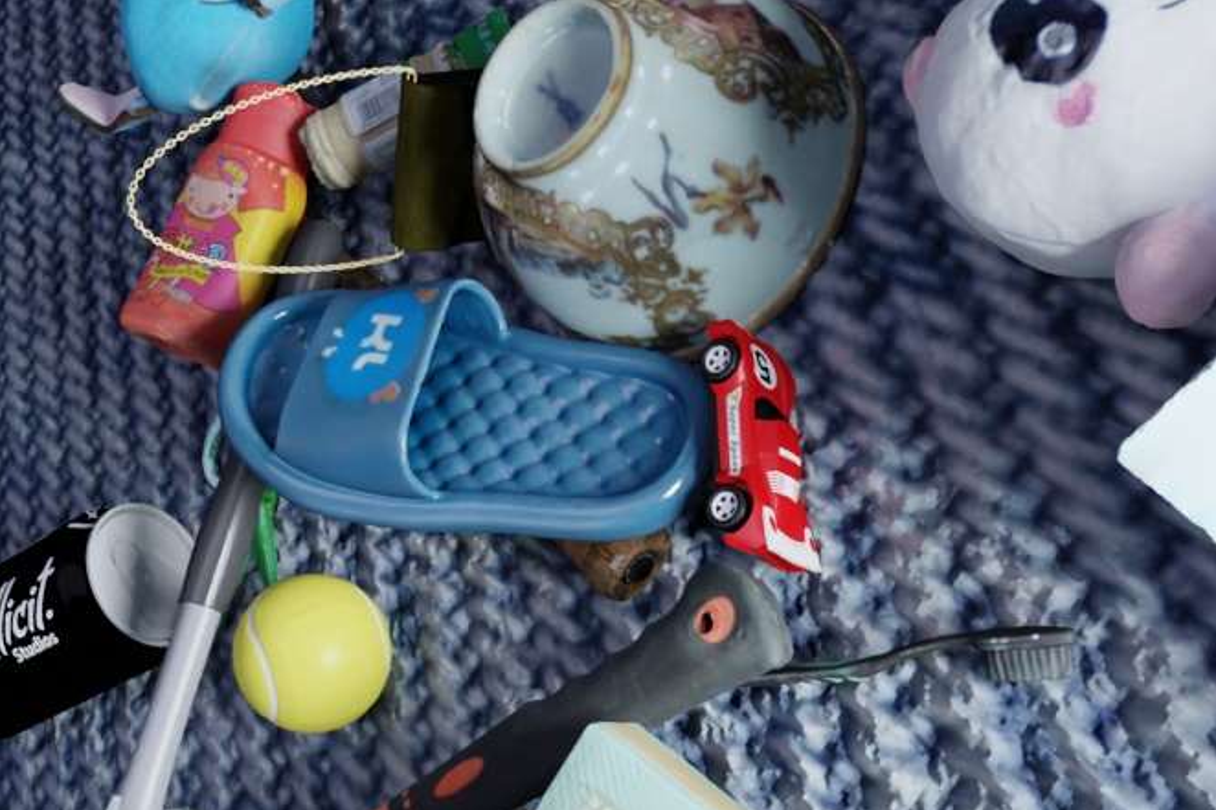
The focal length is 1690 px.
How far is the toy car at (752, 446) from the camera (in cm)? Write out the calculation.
Edge pixels: (731, 320), (765, 559)
Actual size ≈ 8.4 cm
Apparent size = sqrt((765 - 731)^2 + (559 - 320)^2) = 241 px
Distance = focal length * actual size / apparent size = 1690 * 8.4 / 241 = 58.9 cm
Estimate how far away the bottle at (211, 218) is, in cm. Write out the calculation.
Edge pixels: (293, 93), (170, 354)
Actual size ≈ 13.6 cm
Apparent size = sqrt((293 - 170)^2 + (354 - 93)^2) = 289 px
Distance = focal length * actual size / apparent size = 1690 * 13.6 / 289 = 79.5 cm
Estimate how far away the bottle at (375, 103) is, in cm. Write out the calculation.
Edge pixels: (300, 137), (511, 23)
Actual size ≈ 10.8 cm
Apparent size = sqrt((511 - 300)^2 + (137 - 23)^2) = 240 px
Distance = focal length * actual size / apparent size = 1690 * 10.8 / 240 = 76.0 cm
